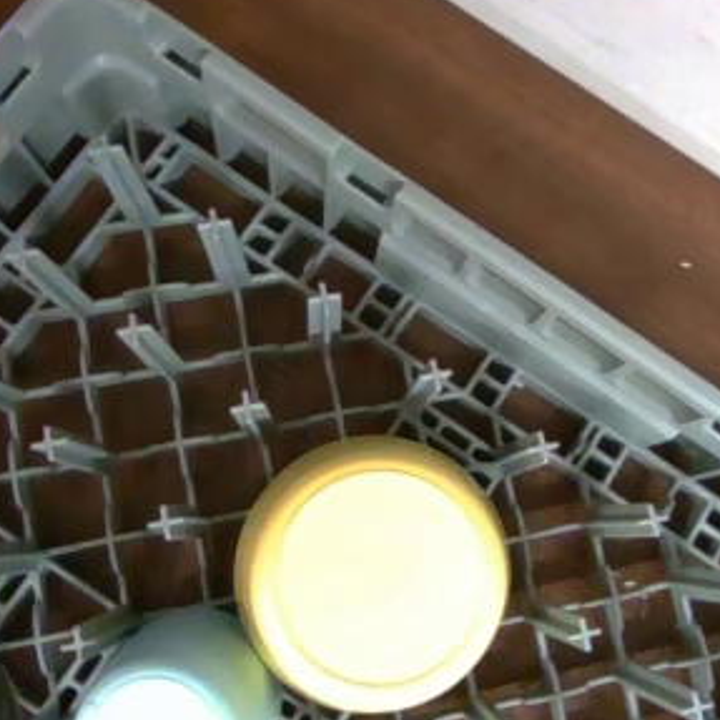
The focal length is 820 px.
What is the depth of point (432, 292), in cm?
39.5
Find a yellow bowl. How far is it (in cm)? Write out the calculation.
Position in the image: (370, 560)
Opposite edges: (372, 437), (372, 711)
Span in the image = 711 − 437 = 274 px
Real span ≈ 10.5 cm
Depth = focal length × real span ÷ span in the image = 820 × 10.5 ÷ 274 = 31.4 cm
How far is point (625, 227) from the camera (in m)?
0.449
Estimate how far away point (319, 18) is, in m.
0.450
